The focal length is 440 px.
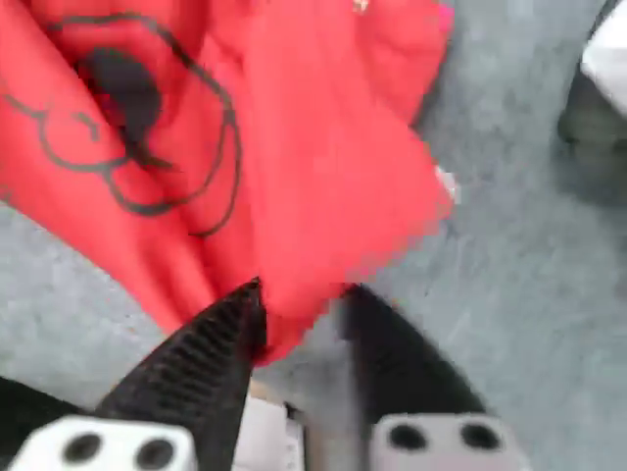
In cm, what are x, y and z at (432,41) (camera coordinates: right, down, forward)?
(4.9, -7.4, 17.5)

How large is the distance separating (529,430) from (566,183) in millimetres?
135

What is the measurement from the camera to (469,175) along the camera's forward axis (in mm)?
208

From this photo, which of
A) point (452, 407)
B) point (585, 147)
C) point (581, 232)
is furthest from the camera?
point (581, 232)

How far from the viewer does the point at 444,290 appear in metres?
0.221

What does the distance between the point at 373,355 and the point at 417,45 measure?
0.415ft

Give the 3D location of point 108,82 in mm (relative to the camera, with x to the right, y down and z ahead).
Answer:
(-82, -60, 184)

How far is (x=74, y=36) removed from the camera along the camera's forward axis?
0.183 m

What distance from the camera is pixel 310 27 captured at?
0.558 ft

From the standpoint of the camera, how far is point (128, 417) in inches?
3.10

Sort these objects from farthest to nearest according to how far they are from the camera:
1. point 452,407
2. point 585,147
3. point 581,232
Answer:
point 581,232
point 585,147
point 452,407

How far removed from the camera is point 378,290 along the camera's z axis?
22.0cm

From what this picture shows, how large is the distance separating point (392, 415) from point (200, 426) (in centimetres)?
3.5

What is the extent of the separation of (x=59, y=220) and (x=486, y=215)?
0.188 m

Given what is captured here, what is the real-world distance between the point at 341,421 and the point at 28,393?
158 mm

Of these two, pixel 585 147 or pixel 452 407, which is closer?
pixel 452 407

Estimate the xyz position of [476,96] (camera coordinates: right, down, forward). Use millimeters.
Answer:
(75, -59, 200)

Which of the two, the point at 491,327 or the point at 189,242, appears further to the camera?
the point at 491,327

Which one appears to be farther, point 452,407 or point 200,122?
point 200,122

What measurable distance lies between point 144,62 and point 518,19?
0.159 m

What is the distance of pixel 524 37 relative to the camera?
0.194m

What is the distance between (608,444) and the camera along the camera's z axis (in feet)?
0.825

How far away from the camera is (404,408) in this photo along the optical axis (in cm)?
8.3
